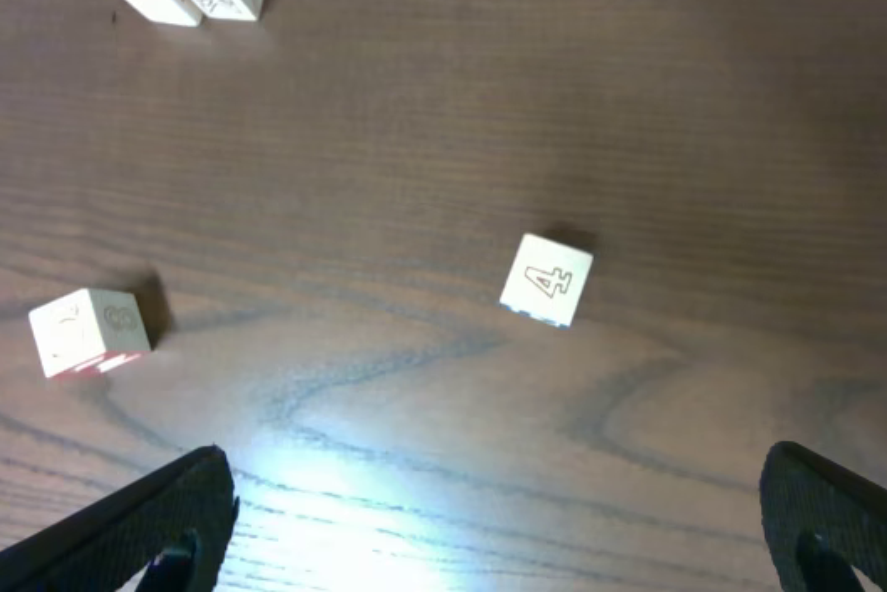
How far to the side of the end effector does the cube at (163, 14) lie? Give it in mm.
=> left 165 mm
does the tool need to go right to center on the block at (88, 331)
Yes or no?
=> no
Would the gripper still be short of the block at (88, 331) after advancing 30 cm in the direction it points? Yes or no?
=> no
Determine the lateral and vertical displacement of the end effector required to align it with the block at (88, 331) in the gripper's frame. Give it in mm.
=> left 174 mm, then down 43 mm
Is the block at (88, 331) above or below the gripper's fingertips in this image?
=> above
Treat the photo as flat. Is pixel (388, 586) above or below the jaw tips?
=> below
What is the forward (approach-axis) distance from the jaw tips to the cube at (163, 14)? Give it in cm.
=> 23.2 cm
